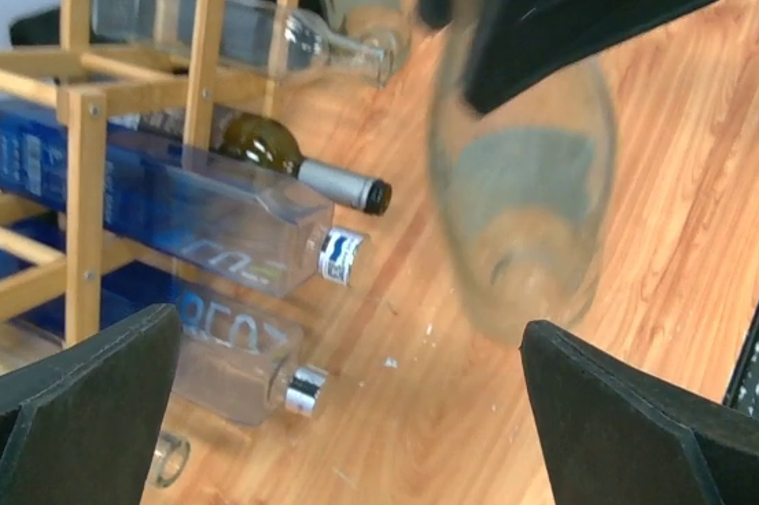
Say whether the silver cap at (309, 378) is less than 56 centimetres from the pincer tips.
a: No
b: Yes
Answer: b
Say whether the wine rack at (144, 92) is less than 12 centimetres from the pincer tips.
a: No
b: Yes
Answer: a
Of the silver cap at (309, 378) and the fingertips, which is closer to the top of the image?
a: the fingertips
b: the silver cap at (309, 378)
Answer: a
